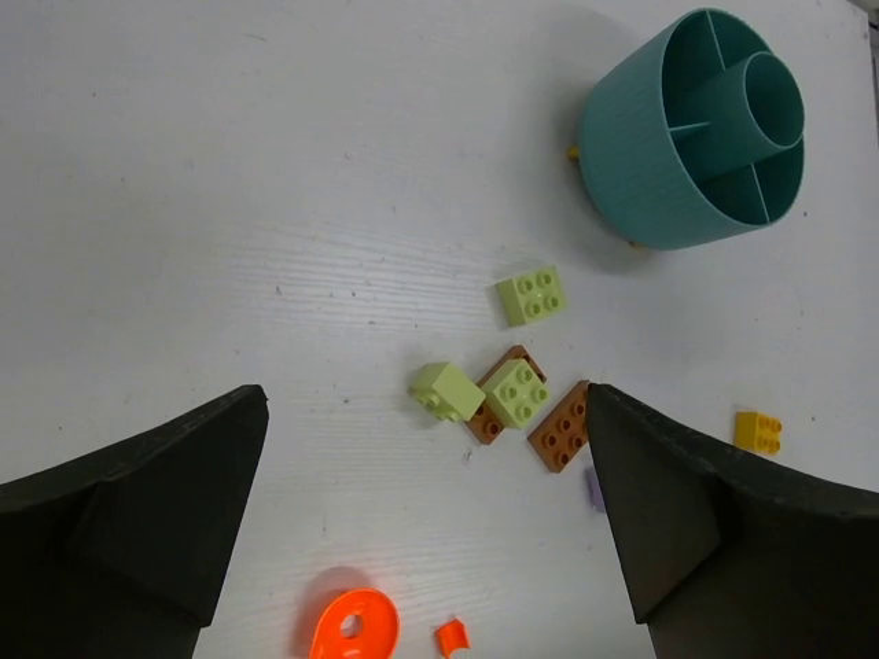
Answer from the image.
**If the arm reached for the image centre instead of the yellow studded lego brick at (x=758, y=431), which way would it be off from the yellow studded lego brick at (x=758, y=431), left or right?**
Left.

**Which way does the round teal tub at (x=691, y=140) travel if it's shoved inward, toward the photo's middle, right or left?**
Left.

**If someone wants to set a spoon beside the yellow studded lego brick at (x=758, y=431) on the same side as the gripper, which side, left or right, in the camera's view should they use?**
Left.

